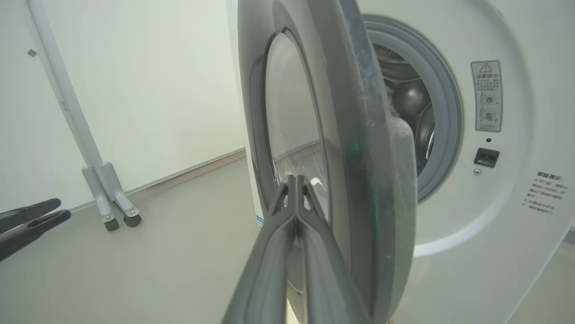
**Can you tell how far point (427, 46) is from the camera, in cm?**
24.5 cm

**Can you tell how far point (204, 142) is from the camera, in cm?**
103.5 cm

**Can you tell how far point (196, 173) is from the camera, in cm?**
117.2 cm

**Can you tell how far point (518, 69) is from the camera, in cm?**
20.2 cm

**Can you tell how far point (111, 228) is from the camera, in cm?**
80.1 cm

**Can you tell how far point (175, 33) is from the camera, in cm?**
84.2 cm

